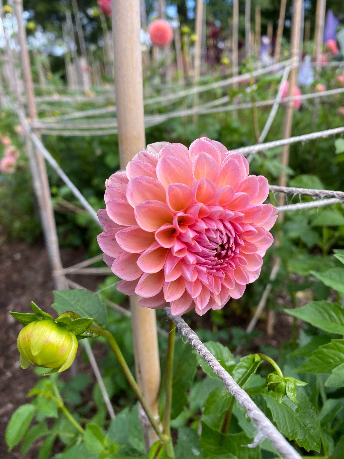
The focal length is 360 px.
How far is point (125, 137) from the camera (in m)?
0.279
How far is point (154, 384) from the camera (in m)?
0.316
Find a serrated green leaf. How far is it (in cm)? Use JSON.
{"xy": [296, 419], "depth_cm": 23.4}
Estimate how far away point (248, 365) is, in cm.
23.8
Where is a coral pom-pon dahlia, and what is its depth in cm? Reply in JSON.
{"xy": [186, 225], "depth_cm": 21.1}
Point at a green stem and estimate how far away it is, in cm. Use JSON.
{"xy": [126, 372], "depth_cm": 26.0}
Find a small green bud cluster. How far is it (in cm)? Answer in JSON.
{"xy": [50, 339], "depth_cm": 19.8}
